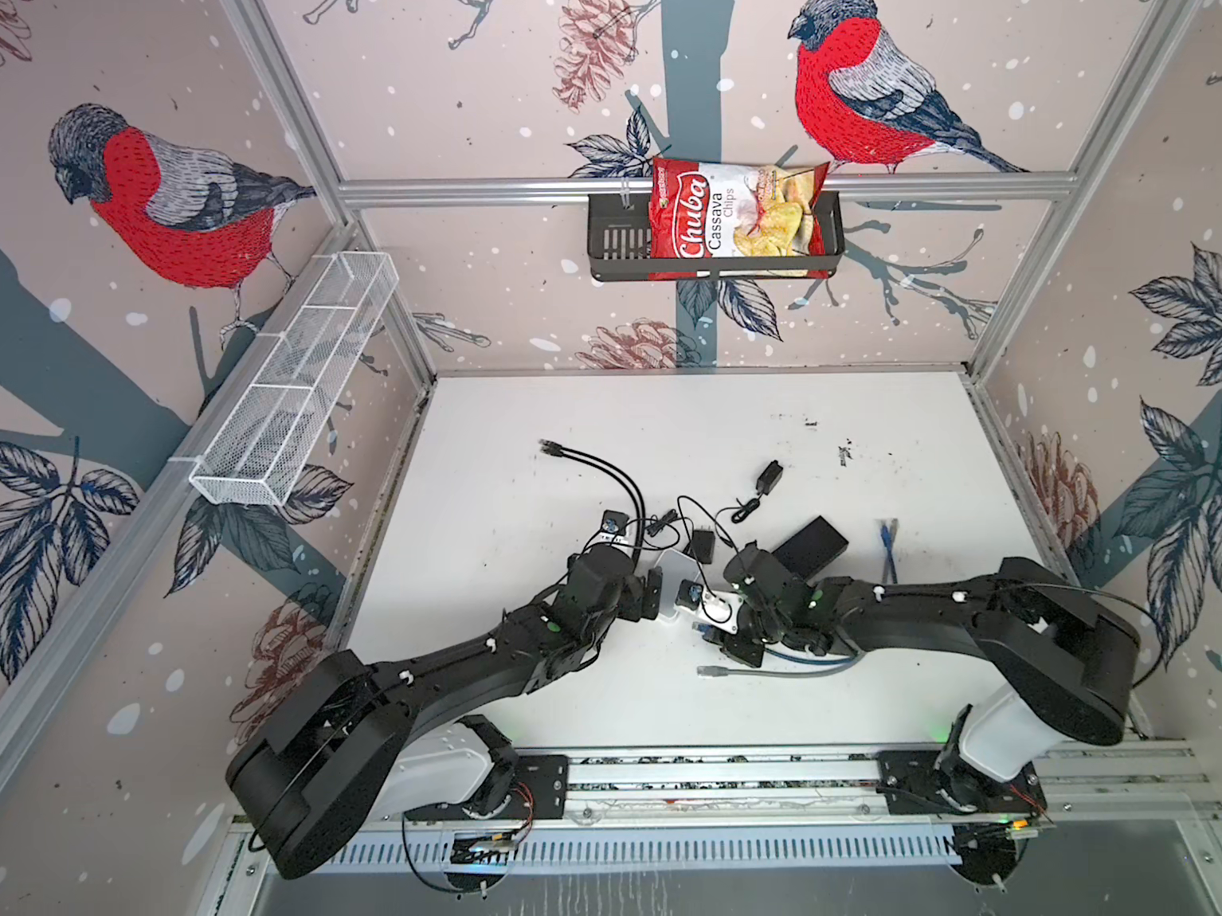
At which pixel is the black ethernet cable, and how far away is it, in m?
(549, 448), 1.110 m
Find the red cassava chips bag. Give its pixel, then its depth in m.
(699, 209), 0.905 m
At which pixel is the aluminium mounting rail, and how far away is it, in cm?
(808, 794), 74.1 cm
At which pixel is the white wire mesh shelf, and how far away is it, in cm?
(254, 456), 71.4 cm
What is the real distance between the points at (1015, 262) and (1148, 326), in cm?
32.4
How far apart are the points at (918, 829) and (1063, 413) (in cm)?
80.4
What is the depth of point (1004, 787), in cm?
62.3
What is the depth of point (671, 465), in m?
1.083
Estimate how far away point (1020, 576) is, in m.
0.493
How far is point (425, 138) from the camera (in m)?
0.926
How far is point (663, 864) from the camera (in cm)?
69.1
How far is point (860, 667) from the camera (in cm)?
84.3
